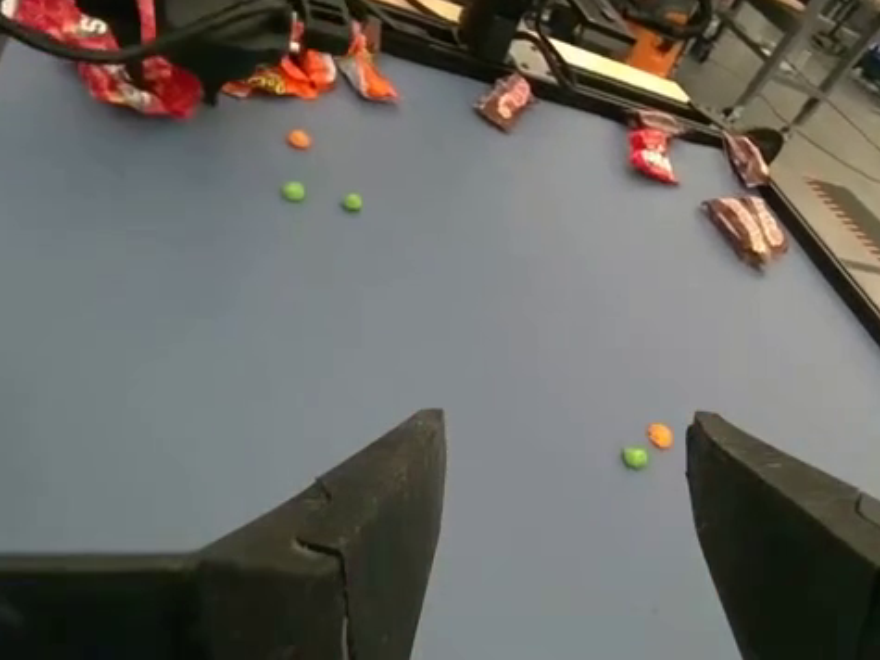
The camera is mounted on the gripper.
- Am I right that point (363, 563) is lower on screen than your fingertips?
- Yes.
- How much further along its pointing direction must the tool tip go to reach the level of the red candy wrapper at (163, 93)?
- Around 30.3 cm to go.
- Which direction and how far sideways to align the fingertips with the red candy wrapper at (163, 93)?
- Looks like 23.1 cm left.
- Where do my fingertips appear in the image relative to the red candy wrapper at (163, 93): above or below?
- The fingertips appear below the red candy wrapper at (163, 93) in the image.
